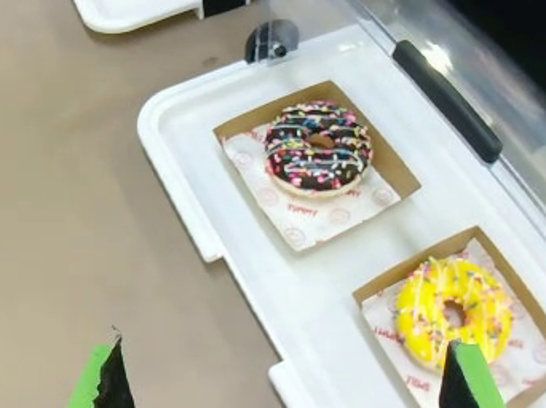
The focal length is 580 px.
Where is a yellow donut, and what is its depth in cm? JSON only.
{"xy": [452, 281], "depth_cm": 43.0}
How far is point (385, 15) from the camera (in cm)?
37.3
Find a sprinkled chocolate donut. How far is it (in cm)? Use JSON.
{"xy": [316, 141], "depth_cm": 49.5}
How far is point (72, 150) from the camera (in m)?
0.53
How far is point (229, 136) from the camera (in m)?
0.52
